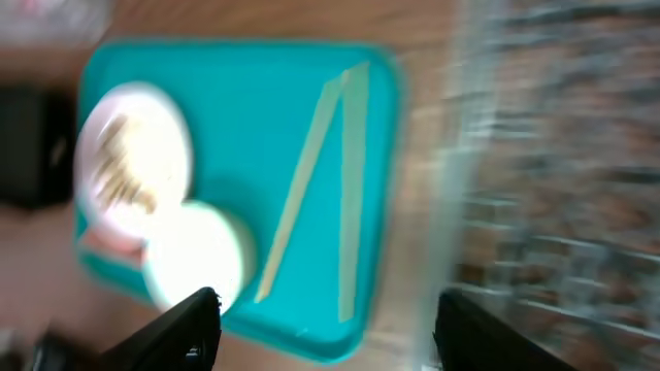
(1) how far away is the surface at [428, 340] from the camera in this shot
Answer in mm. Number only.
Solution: 296
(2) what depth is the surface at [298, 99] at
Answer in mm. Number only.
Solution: 331
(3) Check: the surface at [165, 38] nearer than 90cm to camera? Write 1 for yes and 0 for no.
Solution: 1
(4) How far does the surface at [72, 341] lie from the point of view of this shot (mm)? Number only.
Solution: 481
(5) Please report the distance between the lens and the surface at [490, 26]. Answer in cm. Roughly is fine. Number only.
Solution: 26
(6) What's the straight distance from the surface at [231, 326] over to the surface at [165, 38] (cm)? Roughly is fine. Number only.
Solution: 35
